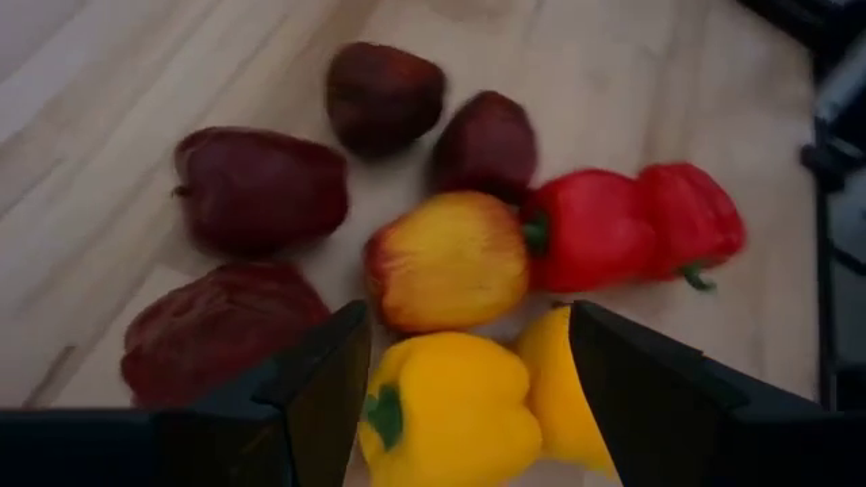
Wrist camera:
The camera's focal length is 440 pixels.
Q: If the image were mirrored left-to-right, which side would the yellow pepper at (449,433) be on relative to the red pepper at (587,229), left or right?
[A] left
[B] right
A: B
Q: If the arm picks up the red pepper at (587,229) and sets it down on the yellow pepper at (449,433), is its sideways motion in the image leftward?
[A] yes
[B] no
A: A
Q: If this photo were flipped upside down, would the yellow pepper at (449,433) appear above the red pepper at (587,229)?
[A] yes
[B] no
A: A
